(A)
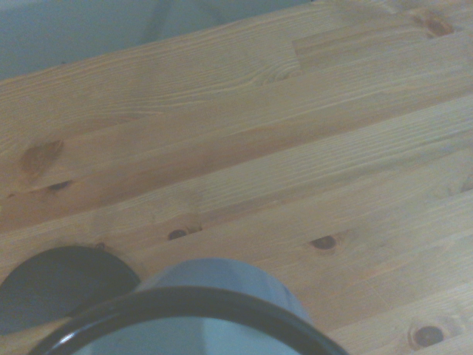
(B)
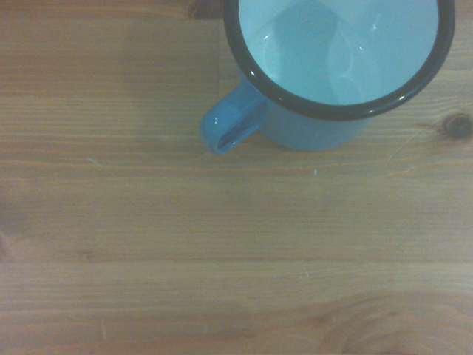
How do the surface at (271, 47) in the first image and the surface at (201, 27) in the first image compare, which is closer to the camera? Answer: The surface at (271, 47) in the first image.
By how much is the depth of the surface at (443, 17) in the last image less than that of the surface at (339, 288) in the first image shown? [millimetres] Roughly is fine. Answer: 300 mm.
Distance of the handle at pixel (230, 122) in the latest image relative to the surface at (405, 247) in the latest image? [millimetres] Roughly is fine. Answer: ~125 mm.
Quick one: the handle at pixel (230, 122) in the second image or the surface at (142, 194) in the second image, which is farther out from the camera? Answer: The surface at (142, 194) in the second image.
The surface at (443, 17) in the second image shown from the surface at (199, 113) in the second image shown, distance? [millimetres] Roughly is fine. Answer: ~129 mm.
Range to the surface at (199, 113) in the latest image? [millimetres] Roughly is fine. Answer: ~252 mm.
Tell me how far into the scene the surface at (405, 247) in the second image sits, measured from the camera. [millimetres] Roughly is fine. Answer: ~240 mm.
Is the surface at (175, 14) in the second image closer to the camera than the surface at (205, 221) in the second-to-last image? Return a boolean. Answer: True
